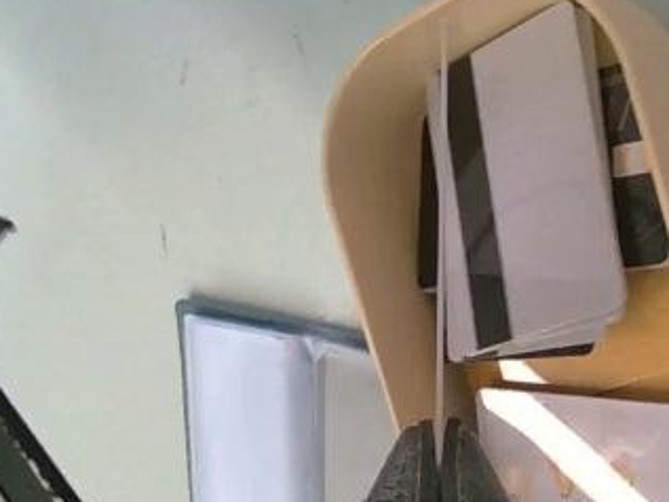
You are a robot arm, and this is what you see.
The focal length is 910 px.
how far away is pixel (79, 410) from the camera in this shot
0.47 meters
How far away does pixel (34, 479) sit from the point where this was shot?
0.51 meters
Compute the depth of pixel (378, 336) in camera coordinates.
0.26 meters
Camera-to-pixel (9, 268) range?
0.50 meters
